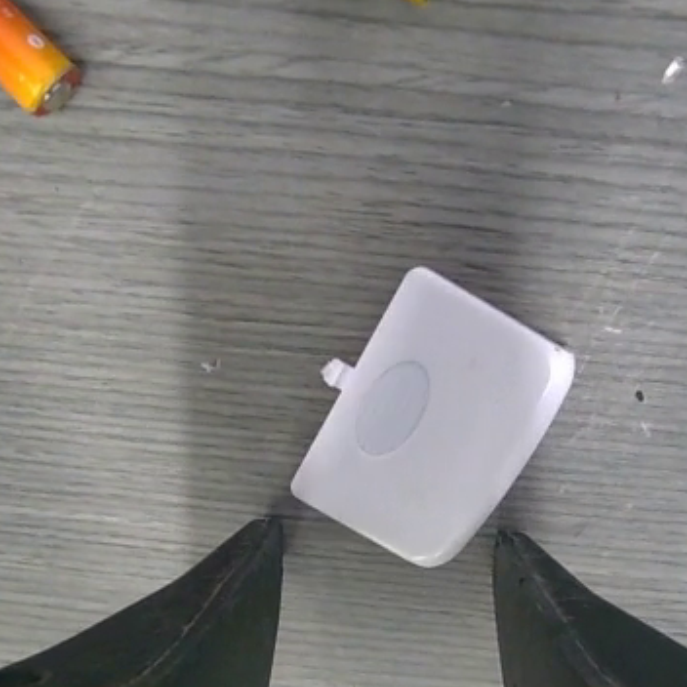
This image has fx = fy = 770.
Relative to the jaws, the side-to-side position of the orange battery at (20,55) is 2.1 inches left.
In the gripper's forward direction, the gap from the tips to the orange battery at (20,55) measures 1.3 inches.
